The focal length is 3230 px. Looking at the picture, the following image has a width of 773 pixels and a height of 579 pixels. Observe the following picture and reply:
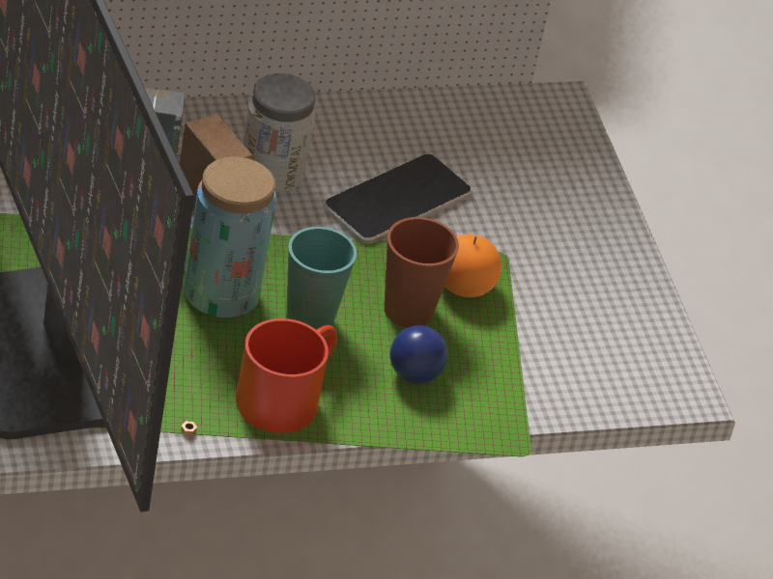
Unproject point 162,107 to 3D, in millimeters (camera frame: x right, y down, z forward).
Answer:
(-220, -179, 3184)

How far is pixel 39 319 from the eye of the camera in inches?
123.87

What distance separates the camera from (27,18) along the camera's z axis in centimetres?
300.8

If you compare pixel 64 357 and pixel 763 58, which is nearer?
pixel 64 357

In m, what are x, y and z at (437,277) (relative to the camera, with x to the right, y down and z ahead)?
(0.050, -0.012, 3.181)

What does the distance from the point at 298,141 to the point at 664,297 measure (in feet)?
1.343

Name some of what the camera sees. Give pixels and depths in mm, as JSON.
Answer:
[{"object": "jar", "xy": [281, 127], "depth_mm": 3289}]

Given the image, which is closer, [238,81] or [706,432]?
[706,432]

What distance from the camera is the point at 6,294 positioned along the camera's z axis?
10.386 ft

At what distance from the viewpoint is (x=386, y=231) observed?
10.902 feet

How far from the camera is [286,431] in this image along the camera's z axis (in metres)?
3.096

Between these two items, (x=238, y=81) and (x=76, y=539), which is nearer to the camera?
(x=238, y=81)

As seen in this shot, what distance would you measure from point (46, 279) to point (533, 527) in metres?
1.218

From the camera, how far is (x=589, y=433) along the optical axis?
10.380 ft

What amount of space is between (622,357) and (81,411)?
560 millimetres

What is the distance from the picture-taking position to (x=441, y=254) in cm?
322.3

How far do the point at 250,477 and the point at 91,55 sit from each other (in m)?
1.374

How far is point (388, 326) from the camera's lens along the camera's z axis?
3.229m
